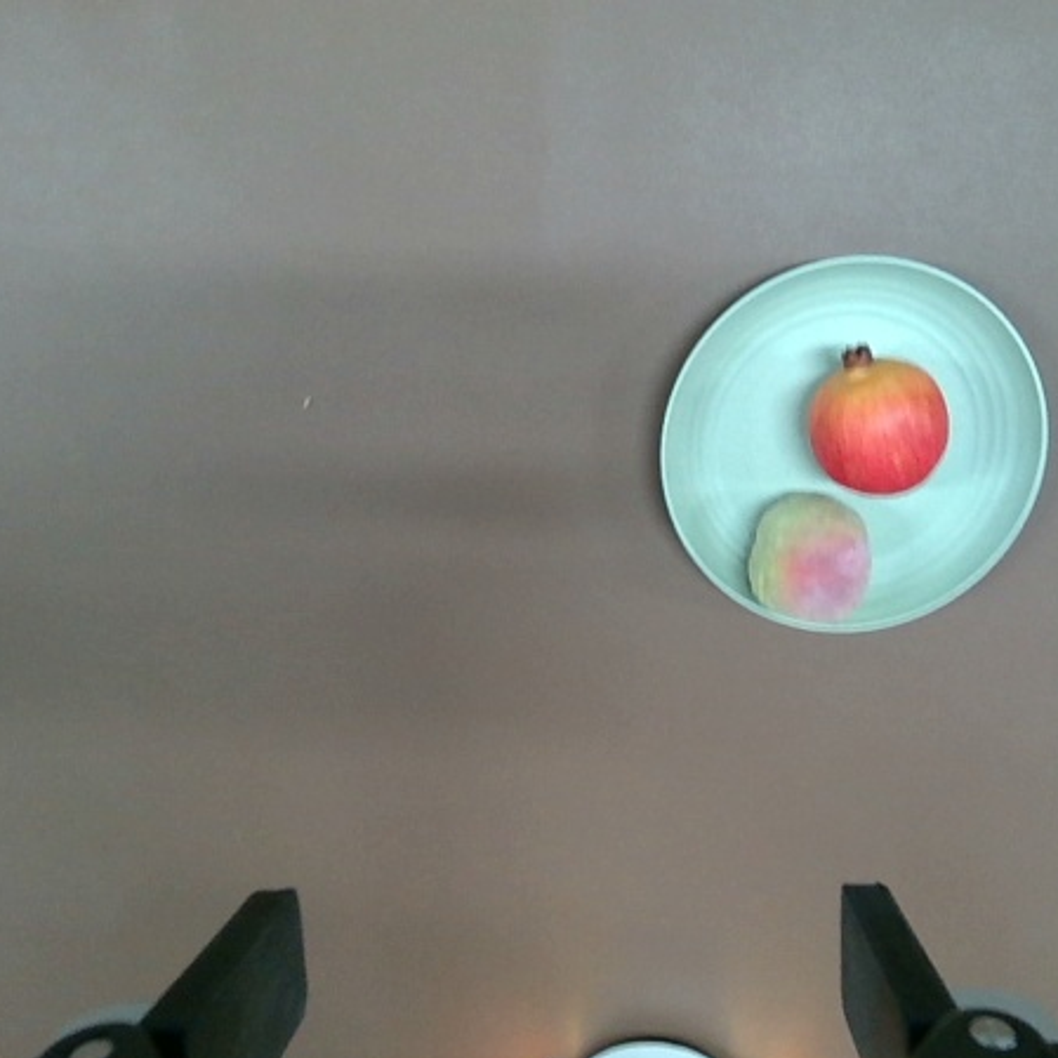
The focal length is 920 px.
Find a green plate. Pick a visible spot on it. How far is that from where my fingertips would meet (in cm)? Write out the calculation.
Where the fingertips would meet: pixel (572, 901), depth ≈ 16.4 cm
Green plate: pixel (734, 453), depth ≈ 55.6 cm
Forward = object depth - fingertip depth = 55.6 - 16.4 = 39.2 cm
Right of the fingertips ≈ 7.2 cm
Down from the fingertips ≈ -13.0 cm
Total distance = √(forward² + right² + down²) = √(39.2² + 7.2² + (-13.0)²) = 41.9 cm
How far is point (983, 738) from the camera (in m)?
0.620
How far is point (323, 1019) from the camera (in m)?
0.753
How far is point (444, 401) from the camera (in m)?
0.562
